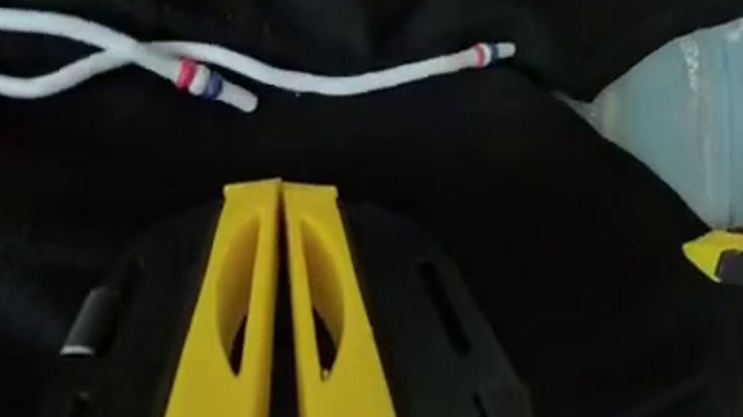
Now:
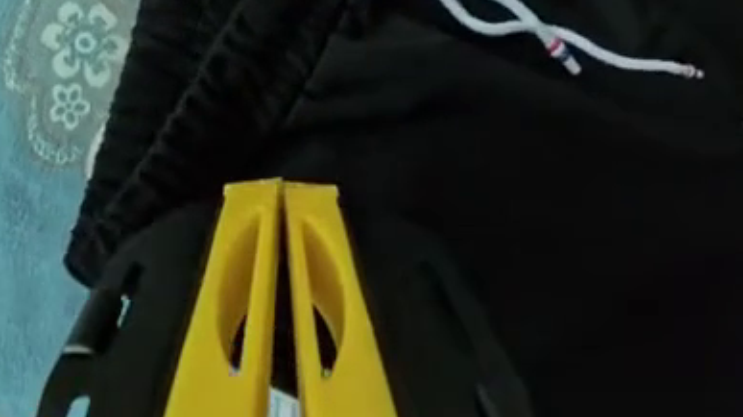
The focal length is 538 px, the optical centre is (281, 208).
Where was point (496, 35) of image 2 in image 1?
[54, 92]
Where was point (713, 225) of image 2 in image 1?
[551, 281]
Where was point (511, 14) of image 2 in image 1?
[82, 47]
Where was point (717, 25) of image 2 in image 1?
out of view
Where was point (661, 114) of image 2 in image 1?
[429, 140]
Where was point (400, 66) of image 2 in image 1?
out of view
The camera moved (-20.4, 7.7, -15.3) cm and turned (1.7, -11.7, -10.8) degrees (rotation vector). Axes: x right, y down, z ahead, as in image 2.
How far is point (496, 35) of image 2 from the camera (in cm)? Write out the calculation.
Same point in image 1: (54, 92)
Lens distortion: too large to triangulate
Depth by eye ≈ 37.6 cm
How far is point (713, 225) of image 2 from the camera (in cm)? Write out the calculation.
Same point in image 1: (551, 281)
Lens distortion: too large to triangulate
Depth by eye ≈ 43.4 cm
